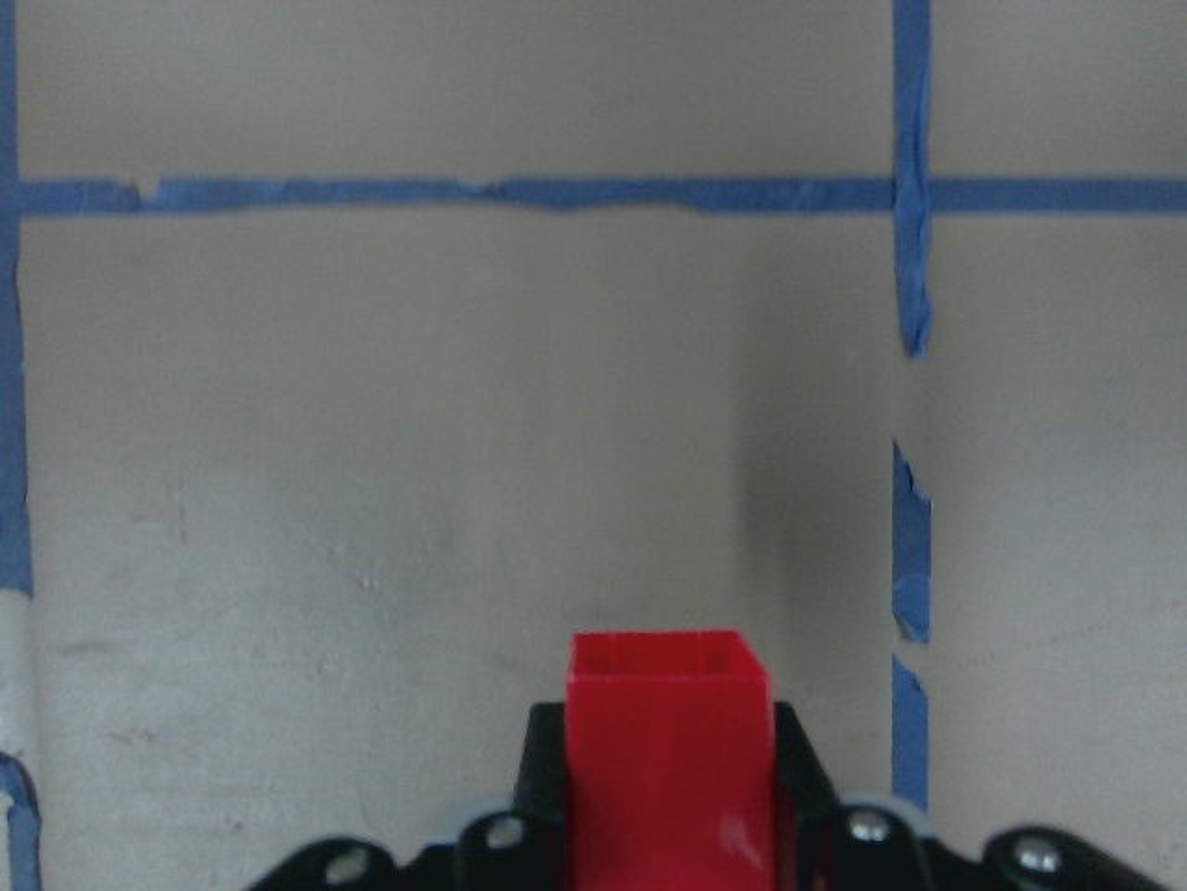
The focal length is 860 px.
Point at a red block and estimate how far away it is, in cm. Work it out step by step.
Position in the image: (670, 713)
Edges: (568, 761), (774, 761)
Span in pixels = 774 - 568 = 206 px
True span ≈ 3.2 cm
Distance = focal length * true span / span in pixels = 860 * 3.2 / 206 = 13.4 cm
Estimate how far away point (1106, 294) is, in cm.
22.7
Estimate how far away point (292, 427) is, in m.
0.226
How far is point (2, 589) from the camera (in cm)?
22.8
